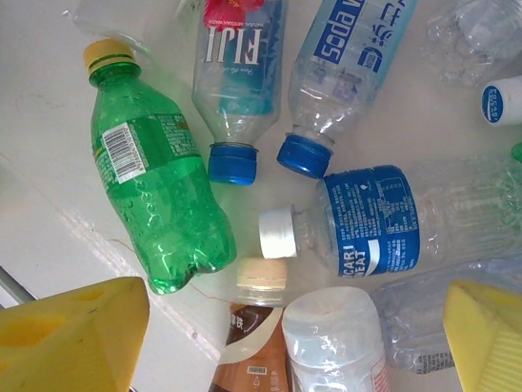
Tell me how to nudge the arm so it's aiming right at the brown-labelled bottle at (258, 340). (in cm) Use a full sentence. For the TCP to aim directly at the brown-labelled bottle at (258, 340), the required in-plane correction is 2.2 cm left and 11.7 cm down.
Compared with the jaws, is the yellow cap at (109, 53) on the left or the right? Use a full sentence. To bring the tool in line with the yellow cap at (109, 53), nudge it left.
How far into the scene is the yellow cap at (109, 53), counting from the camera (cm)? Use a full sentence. Seen from the camera, the yellow cap at (109, 53) lies at a depth of 23.2 cm.
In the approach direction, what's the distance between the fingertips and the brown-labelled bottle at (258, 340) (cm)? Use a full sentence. In the pointing direction, the distance still to close between the jaws and the brown-labelled bottle at (258, 340) is 7.8 cm.
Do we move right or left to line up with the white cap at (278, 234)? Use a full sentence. With respect to the fingers, the white cap at (278, 234) is located on the left.
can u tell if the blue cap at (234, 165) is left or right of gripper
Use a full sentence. From the hand's current position, the blue cap at (234, 165) is to the left.
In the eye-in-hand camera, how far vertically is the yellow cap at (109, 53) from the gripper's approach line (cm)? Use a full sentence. The tool-frame vertical offset from the gripper line to the yellow cap at (109, 53) comes out to 2.9 cm up.
